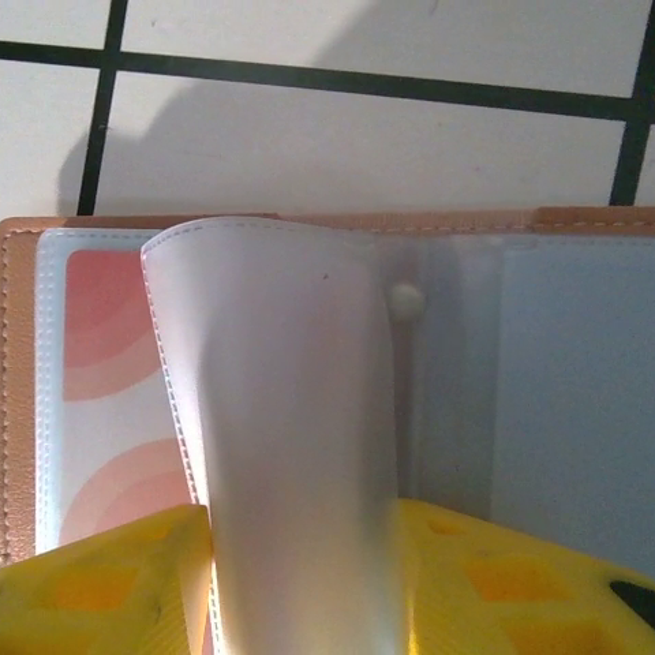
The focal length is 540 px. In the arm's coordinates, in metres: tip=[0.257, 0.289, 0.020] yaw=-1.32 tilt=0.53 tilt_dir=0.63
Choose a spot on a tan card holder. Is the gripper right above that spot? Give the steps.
Tan card holder: pixel (11, 396)
Spot straight below the gripper: (296, 532)
Gap right in the picture ≈ -0.064 m
Gap up in the picture ≈ 0.023 m
Picture right, in the arm's axes = (cos(yaw), sin(yaw)) = (cos(-1.32), sin(-1.32)) = (0.248, -0.969)
Picture up, in the arm's axes = (-sin(yaw), cos(yaw)) = (0.969, 0.248)
Move = gap right * picture right + gap up * picture up = -0.064 * (0.248, -0.969) + 0.023 * (0.969, 0.248) = (0.006, 0.068) m
New position = tip + move = (0.257, 0.289) + (0.006, 0.068) = (0.263, 0.357) m
Length of the move = sqrt(0.006^2 + 0.068^2) = 0.068 m
Lined up (within 0.02 m)? 0.068 >= 0.02, so no
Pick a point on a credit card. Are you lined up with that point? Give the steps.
Credit card: pixel (100, 408)
Spot straight below the gripper: (296, 532)
Gap right in the picture ≈ -0.042 m
Gap up in the picture ≈ 0.020 m
Picture right, in the arm's axes = (cos(yaw), sin(yaw)) = (cos(-1.32), sin(-1.32)) = (0.248, -0.969)
Picture up, in the arm's axes = (-sin(yaw), cos(yaw)) = (0.969, 0.248)
Move = gap right * picture right + gap up * picture up = -0.042 * (0.248, -0.969) + 0.020 * (0.969, 0.248) = (0.009, 0.046) m
New position = tip + move = (0.257, 0.289) + (0.009, 0.046) = (0.266, 0.335) m
Length of the move = sqrt(0.009^2 + 0.046^2) = 0.047 m
Lined up (within 0.02 m)? 0.047 >= 0.02, so no
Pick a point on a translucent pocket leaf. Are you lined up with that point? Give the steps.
Translucent pocket leaf: pixel (270, 381)
Spot straight below the gripper: (296, 532)
Gap right in the picture ≈ -0.003 m
Gap up in the picture ≈ 0.026 m
Picture right, in the arm's axes = (cos(yaw), sin(yaw)) = (cos(-1.32), sin(-1.32)) = (0.248, -0.969)
Picture up, in the arm's axes = (-sin(yaw), cos(yaw)) = (0.969, 0.248)
Move = gap right * picture right + gap up * picture up = -0.003 * (0.248, -0.969) + 0.026 * (0.969, 0.248) = (0.024, 0.009) m
New position = tip + move = (0.257, 0.289) + (0.024, 0.009) = (0.281, 0.298) m
Length of the move = sqrt(0.024^2 + 0.009^2) = 0.026 m
Lined up (within 0.02 m)? 0.026 >= 0.02, so no
